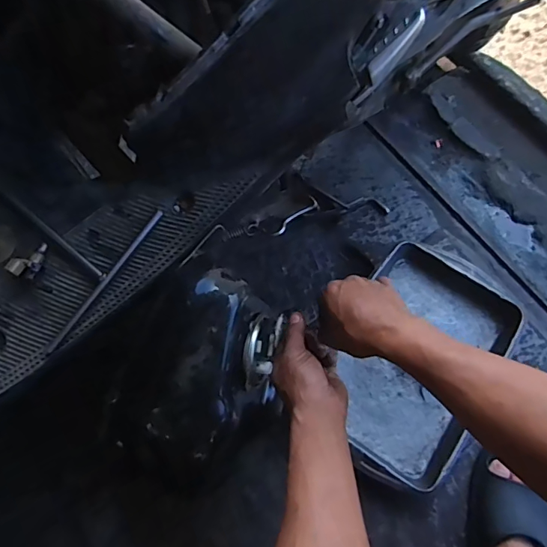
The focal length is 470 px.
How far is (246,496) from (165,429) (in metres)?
0.257

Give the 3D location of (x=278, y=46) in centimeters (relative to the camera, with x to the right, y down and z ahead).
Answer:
(0.5, -20.2, 42.1)

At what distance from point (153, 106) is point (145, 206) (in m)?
0.123

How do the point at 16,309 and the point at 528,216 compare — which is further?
the point at 528,216

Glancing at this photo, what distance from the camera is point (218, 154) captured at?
50.8cm

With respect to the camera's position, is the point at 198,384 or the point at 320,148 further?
the point at 320,148

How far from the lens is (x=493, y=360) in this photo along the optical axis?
14.66 inches

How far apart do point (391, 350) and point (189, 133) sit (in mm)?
297

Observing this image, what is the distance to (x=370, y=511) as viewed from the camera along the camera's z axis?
0.670m

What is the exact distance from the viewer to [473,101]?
980mm

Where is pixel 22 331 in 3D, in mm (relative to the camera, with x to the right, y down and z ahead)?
(-281, 65, 539)

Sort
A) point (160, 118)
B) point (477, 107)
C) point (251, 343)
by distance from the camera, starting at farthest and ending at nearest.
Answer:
point (477, 107)
point (251, 343)
point (160, 118)

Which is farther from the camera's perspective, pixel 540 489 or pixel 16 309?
pixel 16 309

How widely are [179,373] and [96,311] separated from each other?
117mm

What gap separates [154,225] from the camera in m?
0.529

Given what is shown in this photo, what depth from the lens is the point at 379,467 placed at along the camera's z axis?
652 mm

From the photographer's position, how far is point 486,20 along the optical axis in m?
0.593

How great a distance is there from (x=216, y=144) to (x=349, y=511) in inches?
15.09

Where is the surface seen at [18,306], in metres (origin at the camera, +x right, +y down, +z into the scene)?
(-0.290, 0.037, 0.547)

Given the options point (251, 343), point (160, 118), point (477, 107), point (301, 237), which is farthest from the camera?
point (477, 107)

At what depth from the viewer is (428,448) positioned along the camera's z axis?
699mm

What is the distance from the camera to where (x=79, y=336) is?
521 mm

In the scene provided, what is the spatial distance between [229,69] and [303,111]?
0.087 m
